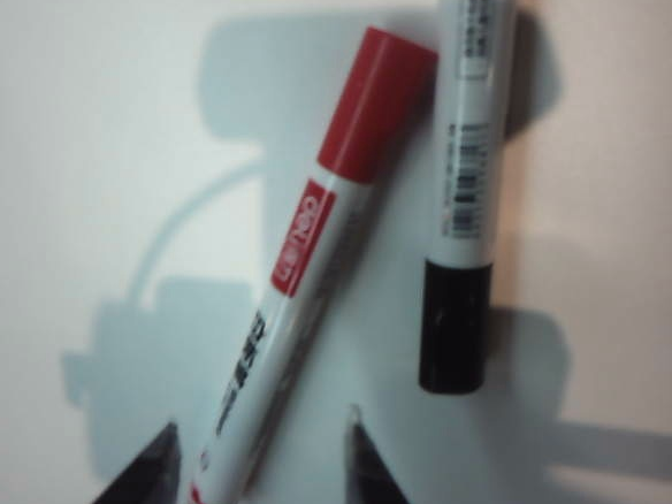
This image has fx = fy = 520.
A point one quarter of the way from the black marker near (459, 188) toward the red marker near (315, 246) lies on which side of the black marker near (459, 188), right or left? left
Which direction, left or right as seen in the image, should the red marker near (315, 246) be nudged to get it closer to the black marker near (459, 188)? right
